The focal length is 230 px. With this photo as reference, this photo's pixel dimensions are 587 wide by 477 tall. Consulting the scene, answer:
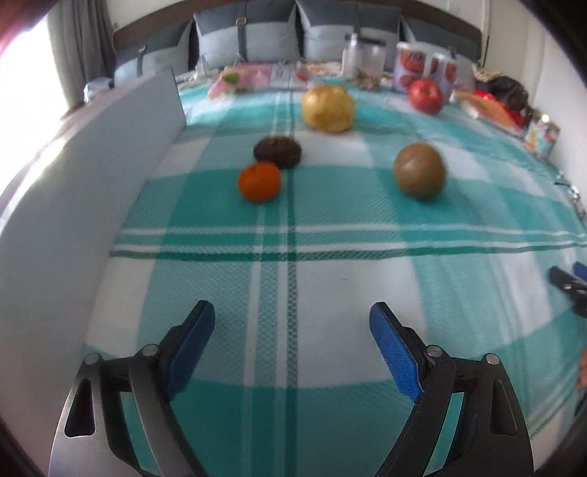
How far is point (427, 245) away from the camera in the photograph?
0.141 meters

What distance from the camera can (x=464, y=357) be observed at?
9.3 centimetres

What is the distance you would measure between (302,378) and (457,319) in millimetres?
101

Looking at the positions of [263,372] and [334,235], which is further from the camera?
[334,235]

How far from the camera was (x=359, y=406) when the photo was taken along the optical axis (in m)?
0.088

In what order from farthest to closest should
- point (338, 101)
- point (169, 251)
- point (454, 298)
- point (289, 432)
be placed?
point (338, 101) → point (169, 251) → point (454, 298) → point (289, 432)

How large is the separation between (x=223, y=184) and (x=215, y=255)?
72 millimetres

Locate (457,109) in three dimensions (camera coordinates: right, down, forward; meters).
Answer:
(0.386, -0.310, 0.349)

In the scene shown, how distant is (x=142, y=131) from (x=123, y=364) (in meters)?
0.222

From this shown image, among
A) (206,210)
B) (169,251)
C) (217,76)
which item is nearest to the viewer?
(169,251)

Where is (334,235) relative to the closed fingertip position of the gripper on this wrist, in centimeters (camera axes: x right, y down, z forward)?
(3.0, -4.0, 2.0)

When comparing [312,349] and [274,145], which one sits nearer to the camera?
[312,349]

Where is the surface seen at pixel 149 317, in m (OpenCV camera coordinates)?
(-0.090, 0.047, 0.118)

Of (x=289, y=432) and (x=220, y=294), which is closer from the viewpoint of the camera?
(x=289, y=432)

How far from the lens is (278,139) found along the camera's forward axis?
7.38 inches

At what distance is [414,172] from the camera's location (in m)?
0.149

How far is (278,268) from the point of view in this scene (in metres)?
0.138

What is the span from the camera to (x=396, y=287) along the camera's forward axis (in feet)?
0.411

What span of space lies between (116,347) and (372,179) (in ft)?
0.773

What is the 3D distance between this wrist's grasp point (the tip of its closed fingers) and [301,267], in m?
0.022

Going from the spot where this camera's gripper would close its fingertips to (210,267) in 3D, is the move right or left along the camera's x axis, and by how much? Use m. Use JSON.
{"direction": "left", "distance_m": 0.052}

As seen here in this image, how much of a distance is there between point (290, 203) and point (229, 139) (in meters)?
0.130

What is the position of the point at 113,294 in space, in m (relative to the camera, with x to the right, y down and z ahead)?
(-0.130, 0.038, 0.126)

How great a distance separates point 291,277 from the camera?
0.134 metres

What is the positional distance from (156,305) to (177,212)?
0.081 meters

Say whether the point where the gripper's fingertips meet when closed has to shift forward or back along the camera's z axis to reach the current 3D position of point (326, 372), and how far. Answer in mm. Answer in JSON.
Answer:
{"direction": "back", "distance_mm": 30}

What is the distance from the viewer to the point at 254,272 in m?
0.137
